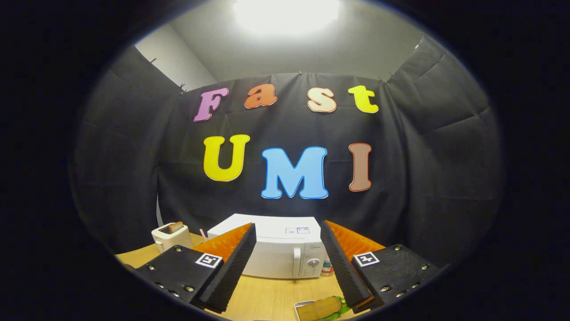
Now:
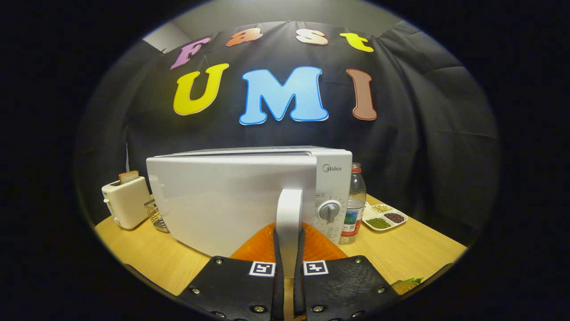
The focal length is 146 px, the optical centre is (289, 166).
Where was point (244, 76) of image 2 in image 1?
[263, 154]
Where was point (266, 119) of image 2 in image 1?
[281, 196]
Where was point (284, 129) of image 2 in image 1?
[294, 203]
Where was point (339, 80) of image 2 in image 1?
[341, 159]
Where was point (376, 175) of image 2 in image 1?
[366, 229]
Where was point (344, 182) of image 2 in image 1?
[322, 251]
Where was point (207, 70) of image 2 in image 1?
[231, 139]
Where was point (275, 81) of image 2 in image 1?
[289, 162]
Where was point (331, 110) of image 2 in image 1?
[331, 187]
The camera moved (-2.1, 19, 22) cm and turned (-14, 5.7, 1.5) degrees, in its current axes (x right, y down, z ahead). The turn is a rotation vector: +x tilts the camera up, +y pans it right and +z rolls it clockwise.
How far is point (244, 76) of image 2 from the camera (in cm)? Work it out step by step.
Match in image 1: (263, 154)
Lens distortion: too large to triangulate
Depth ≈ 49.8 cm
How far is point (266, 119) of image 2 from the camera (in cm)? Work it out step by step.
Match in image 1: (281, 196)
Lens distortion: too large to triangulate
Depth ≈ 52.5 cm
